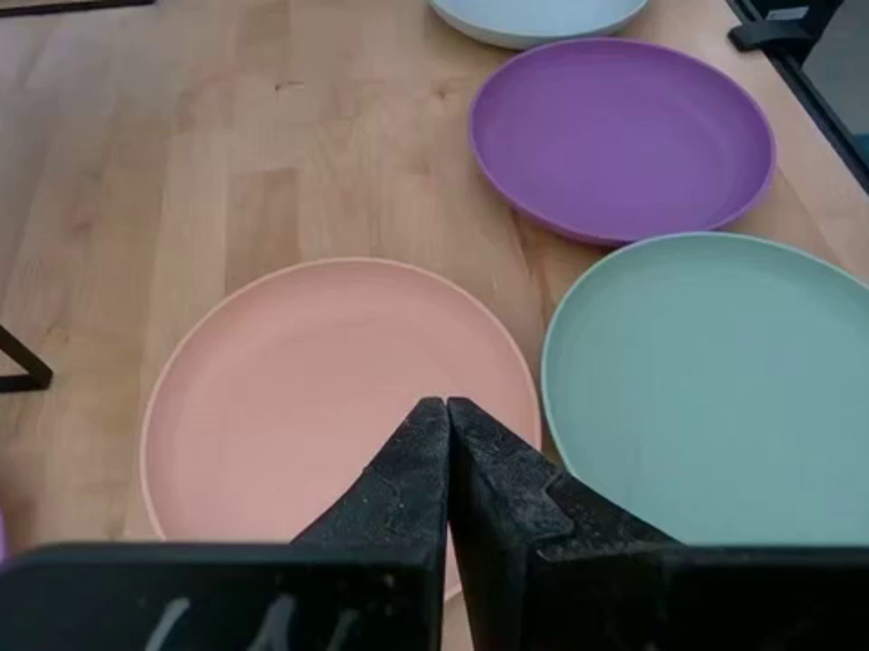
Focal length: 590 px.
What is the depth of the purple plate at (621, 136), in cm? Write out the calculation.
Actual span ~ 19.2 cm
Edge pixels: (471, 141), (773, 141)
Span in pixels = 773 - 471 = 302 px
Distance = focal length * actual span / span in pixels = 590 * 19.2 / 302 = 37.5 cm
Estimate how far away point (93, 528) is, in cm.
29.1
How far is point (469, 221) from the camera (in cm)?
38.2
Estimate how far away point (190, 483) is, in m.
0.300
